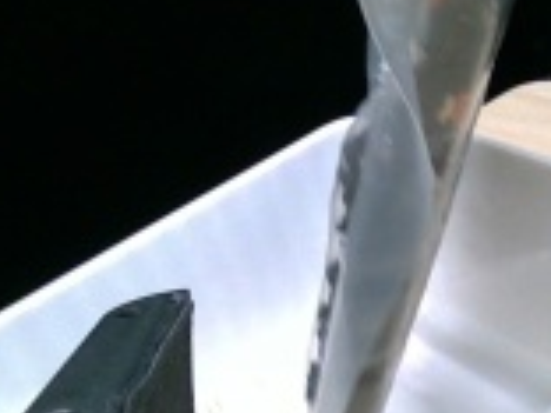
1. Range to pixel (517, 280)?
approximately 28.2 centimeters
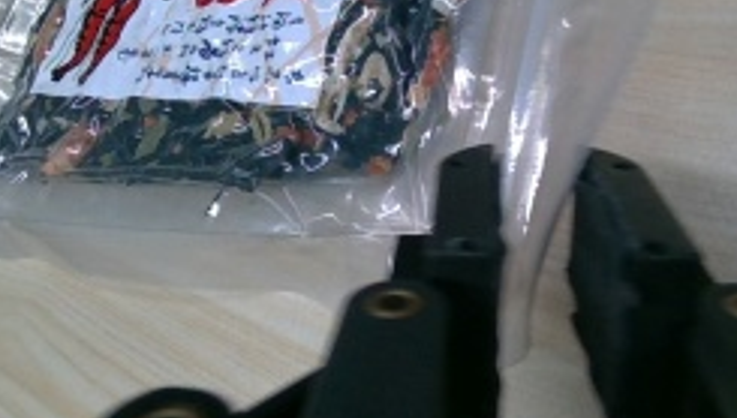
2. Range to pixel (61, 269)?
approximately 20.6 centimeters
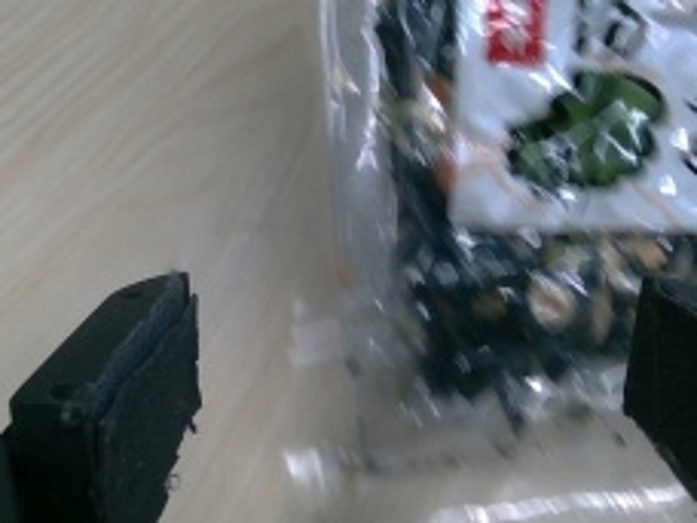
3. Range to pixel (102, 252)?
approximately 17.7 centimeters
